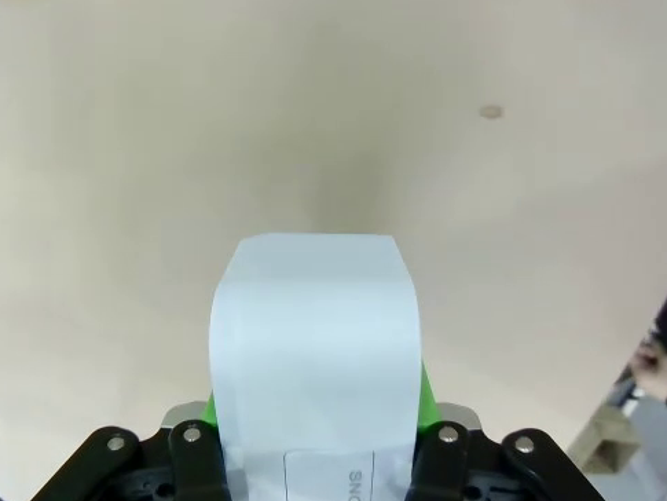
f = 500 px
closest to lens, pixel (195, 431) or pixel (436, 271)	pixel (195, 431)
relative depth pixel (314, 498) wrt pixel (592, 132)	-215 mm
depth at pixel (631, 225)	355 mm
